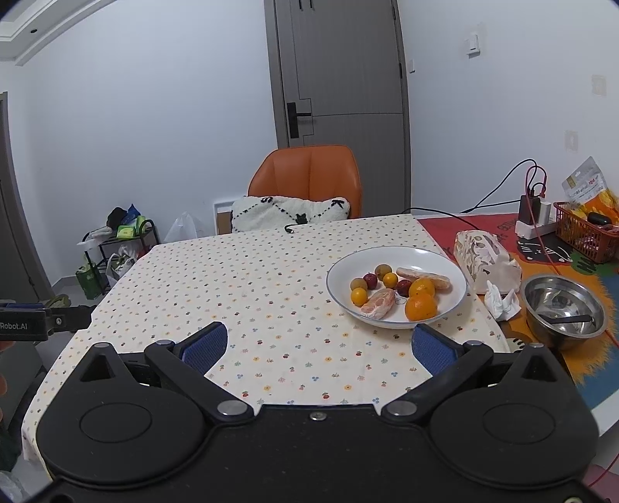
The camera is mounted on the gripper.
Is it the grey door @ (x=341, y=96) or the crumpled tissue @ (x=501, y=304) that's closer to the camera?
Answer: The crumpled tissue.
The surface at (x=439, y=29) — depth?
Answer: Roughly 1.027 meters.
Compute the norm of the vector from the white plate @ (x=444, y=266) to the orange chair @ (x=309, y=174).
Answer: Roughly 0.834 meters.
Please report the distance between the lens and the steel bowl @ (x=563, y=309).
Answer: Roughly 0.305 meters.
